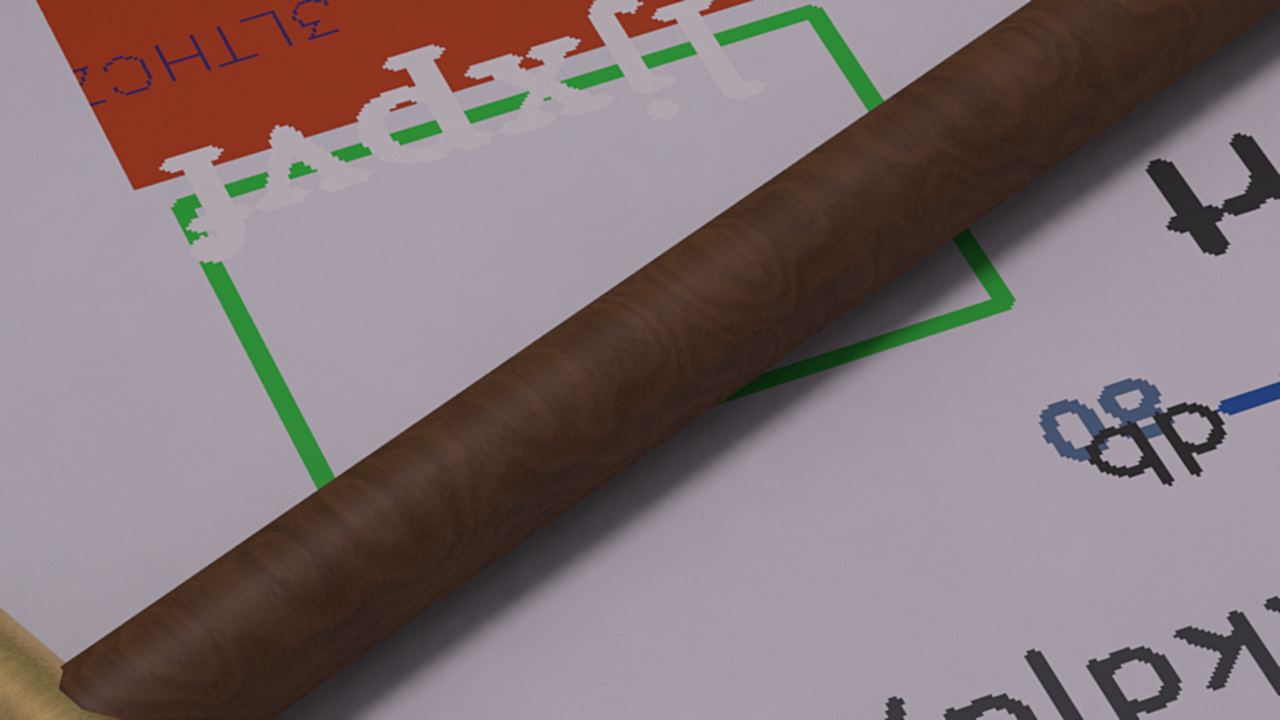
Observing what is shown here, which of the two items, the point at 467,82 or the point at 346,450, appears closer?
the point at 346,450

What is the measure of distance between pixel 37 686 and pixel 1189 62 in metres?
0.23

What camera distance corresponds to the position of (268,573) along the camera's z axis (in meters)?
0.85

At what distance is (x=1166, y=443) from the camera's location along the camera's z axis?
0.90 metres

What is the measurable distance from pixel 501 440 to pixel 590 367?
2.0cm

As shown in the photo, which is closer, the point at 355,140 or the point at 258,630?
the point at 258,630

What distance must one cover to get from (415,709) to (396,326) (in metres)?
0.08

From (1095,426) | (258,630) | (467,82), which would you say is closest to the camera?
(258,630)

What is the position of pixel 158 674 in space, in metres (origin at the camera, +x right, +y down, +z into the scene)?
(-0.071, 0.046, 0.837)

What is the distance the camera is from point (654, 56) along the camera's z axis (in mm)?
963

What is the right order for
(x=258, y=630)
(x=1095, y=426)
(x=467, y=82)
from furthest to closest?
(x=467, y=82)
(x=1095, y=426)
(x=258, y=630)

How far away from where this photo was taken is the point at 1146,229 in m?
0.93

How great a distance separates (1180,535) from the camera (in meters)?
0.88

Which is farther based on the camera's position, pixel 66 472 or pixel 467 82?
pixel 467 82

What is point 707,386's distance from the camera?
34.95 inches

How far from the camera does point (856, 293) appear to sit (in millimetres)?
904

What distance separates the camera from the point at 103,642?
0.84 meters

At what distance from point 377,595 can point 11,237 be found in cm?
11.8

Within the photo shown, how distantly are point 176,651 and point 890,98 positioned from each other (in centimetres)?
16.0

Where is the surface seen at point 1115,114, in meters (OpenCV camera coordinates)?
(0.078, -0.040, 0.933)

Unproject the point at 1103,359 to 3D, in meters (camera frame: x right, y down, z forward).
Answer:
(0.074, 0.000, 0.909)

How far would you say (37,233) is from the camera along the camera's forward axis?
36.92 inches

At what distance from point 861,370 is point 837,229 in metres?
0.03
